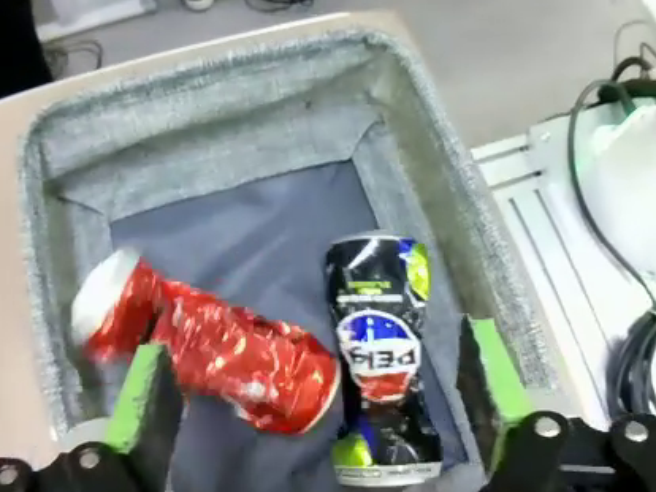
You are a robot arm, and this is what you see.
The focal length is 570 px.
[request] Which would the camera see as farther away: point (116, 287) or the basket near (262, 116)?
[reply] basket near (262, 116)
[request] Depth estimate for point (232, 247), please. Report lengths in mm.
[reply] 340
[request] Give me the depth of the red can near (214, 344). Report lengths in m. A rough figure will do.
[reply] 0.26
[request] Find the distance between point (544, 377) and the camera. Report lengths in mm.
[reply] 253
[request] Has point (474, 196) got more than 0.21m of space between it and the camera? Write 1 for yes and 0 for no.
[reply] 1
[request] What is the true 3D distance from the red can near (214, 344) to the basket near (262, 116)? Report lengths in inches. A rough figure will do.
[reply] 6
